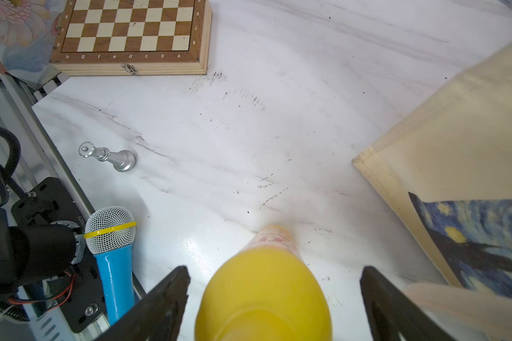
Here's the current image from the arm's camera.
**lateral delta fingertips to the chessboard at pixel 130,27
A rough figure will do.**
My estimate is 9 in to the left.

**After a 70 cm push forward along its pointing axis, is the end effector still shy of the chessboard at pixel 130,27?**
No

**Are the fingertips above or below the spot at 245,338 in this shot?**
The fingertips appear above the spot at 245,338 in the shot.

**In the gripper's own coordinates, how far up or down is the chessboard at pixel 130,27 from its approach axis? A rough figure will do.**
It's 5 in up in the gripper's frame.

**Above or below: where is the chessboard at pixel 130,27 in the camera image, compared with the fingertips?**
In the camera image, the chessboard at pixel 130,27 is above the fingertips.

